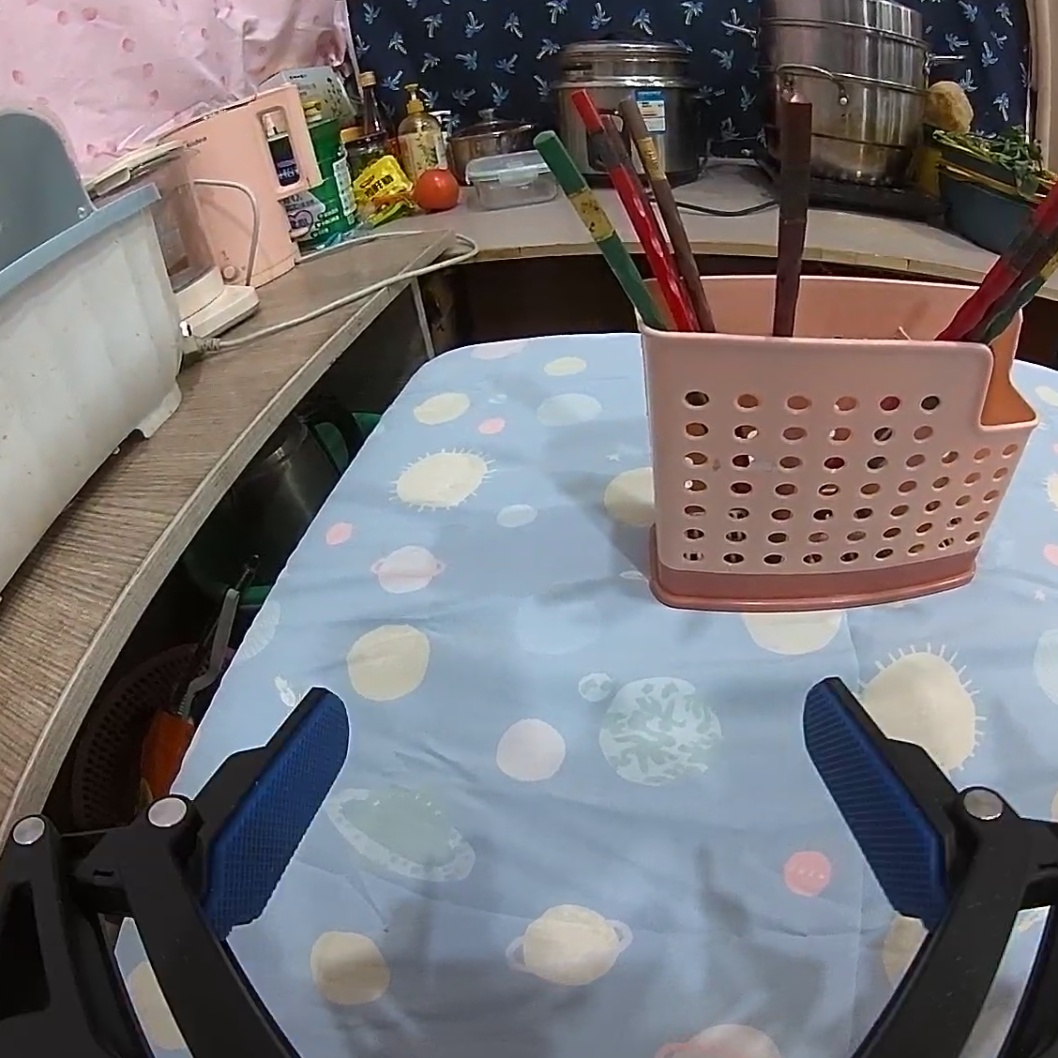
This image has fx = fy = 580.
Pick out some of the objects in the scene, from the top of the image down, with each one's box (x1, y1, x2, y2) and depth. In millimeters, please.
- silver rice cooker: [552, 41, 703, 186]; 704 mm
- sauce bottle: [357, 71, 387, 137]; 881 mm
- sauce bottle: [398, 84, 446, 180]; 858 mm
- chopstick: [571, 89, 698, 331]; 196 mm
- chopstick: [772, 96, 811, 337]; 110 mm
- chopstick: [618, 98, 716, 333]; 192 mm
- green can: [282, 106, 356, 249]; 691 mm
- chopstick: [534, 130, 668, 330]; 136 mm
- clear plastic container: [466, 151, 559, 210]; 752 mm
- yellow snack packet: [353, 155, 411, 227]; 854 mm
- red tomato: [413, 168, 460, 212]; 812 mm
- pink perforated plastic basket: [642, 277, 1037, 611]; 208 mm

